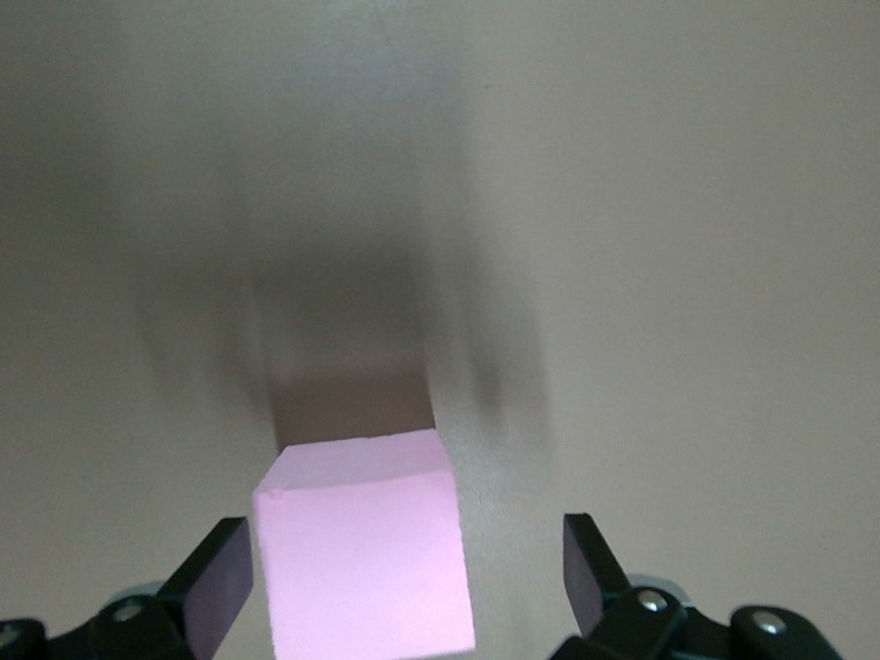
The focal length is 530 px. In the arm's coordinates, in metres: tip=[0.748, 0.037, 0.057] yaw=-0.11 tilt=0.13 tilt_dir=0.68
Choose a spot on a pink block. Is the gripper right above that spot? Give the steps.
Pink block: pixel (359, 532)
Going straight down, the gripper lands at: (408, 523)
Offset right in the picture ≈ -0.015 m
Offset up in the picture ≈ -0.002 m
Picture right, in the arm's axes = (cos(yaw), sin(yaw)) = (cos(-0.11), sin(-0.11)) = (0.994, -0.110)
Picture up, in the arm's axes = (-sin(yaw), cos(yaw)) = (0.110, 0.994)
Move = offset right · picture right + offset up · picture up = -0.015 · (0.994, -0.110) + (-0.002) · (0.110, 0.994) = (-0.015, 0.000) m
Goal = tip + move = (0.748, 0.037) + (-0.015, 0.000) = (0.733, 0.037) m
Distance to move = √((-0.015)² + 0.000²) = 0.015 m
Lined up (within 0.02 m)? 0.015 < 0.02, so yes
